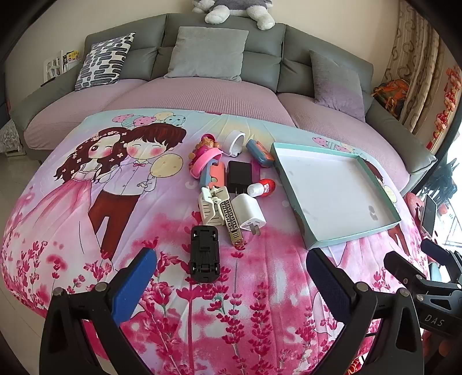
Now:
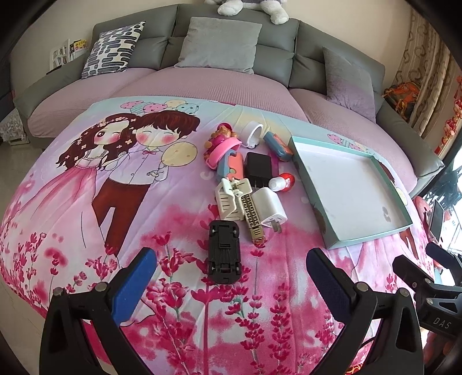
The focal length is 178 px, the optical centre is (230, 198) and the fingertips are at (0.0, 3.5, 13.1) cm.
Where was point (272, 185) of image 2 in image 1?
[250, 191]
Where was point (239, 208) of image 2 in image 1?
[219, 214]
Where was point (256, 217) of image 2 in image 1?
[235, 222]
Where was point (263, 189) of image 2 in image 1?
[241, 195]
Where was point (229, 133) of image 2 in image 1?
[212, 144]
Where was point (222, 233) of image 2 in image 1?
[203, 237]
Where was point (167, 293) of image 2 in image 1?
[155, 292]
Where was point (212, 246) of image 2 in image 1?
[193, 249]
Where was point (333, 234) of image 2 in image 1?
[311, 235]
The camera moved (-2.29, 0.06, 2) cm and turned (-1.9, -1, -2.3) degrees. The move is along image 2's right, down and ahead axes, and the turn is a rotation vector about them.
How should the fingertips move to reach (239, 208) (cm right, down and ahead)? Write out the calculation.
Match in image 1: (219, 214)
Lens distortion: small
Corrected for the turn = (219, 214) rotated by (1.9, 1, 2.3) degrees = (222, 208)
Disparity in x = 222 − 239 = -17 px
Pixels from centre = 222 − 230 = -8 px
Depth = (focal length × move right − pixels from centre × move ahead) / disparity = (178 × (-2.29) − (-8) × 2) / (-17) = (-407.62 − (-16)) / (-17) = -391.62 / (-17) = 23.0 cm
Right of the camera = (x − centre x) × depth / focal length = (239 − 230) × 23.0 / 178 = 1.2 cm
Down from the camera = (y − centre y) × depth / focal length = (208 − 198) × 23.0 / 178 = 1.3 cm
Offset = (right, down, depth) − fingertips = (1.2, 1.3, 23.0) − (0.0, 3.5, 13.1) = (1.2, -2.2, 9.9) cm
Between the fingers? no
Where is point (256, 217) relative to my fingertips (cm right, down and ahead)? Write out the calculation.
Match in image 1: (235, 222)
Lens distortion: small
Corrected for the turn = (235, 222) rotated by (1.9, 1, 2.3) degrees = (237, 216)
Disparity in x = 237 − 256 = -19 px
Pixels from centre = 237 − 230 = 7 px
Depth = (focal length × move right − pixels from centre × move ahead) / disparity = (178 × (-2.29) − 7 × 2) / (-19) = (-407.62 − 14) / (-19) = -421.62 / (-19) = 22.2 cm
Right of the camera ≈ 3.4 cm
Down from the camera ≈ 2.4 cm
Offset = (right, down, depth) − fingertips = (3.4, 2.4, 22.2) − (0.0, 3.5, 13.1) = (3.4, -1.1, 9.1) cm
Between the fingers? no
